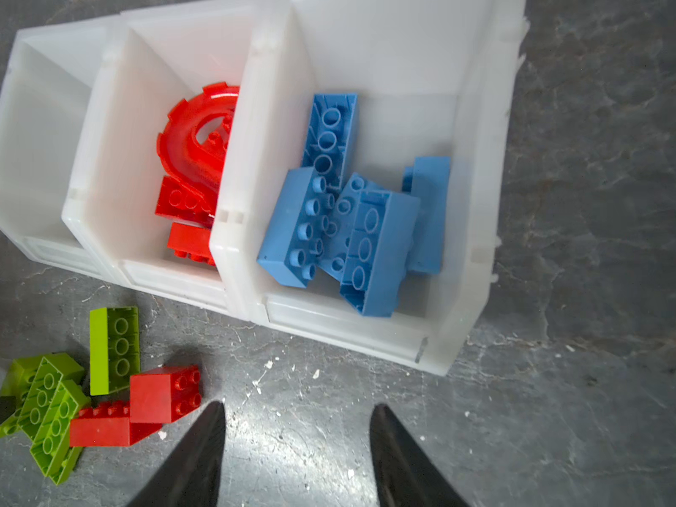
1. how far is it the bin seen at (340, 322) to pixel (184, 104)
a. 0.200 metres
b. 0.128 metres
a
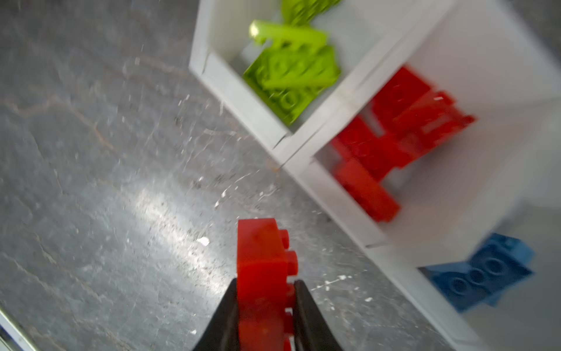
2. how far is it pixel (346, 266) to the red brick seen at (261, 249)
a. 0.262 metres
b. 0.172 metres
b
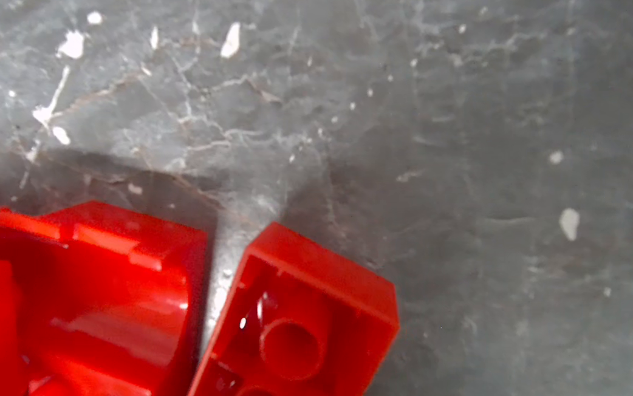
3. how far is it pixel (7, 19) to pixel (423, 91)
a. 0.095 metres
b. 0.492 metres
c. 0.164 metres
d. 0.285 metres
a
